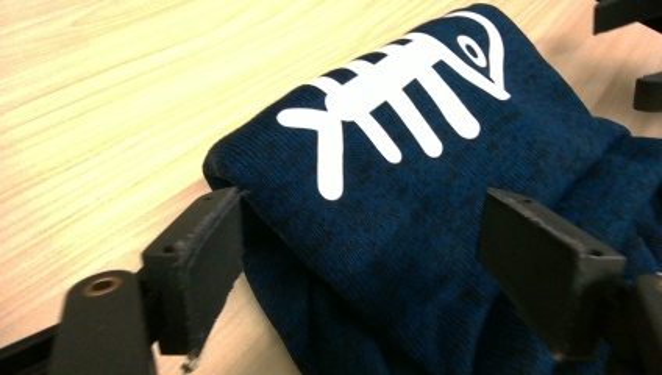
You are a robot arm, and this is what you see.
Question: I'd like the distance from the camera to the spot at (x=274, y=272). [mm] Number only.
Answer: 138

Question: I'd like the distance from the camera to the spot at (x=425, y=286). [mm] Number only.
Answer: 126

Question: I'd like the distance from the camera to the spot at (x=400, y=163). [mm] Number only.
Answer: 140

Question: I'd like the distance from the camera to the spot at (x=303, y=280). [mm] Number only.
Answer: 135

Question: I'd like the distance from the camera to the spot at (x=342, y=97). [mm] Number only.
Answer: 140

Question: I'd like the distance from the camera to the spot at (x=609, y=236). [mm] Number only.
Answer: 135

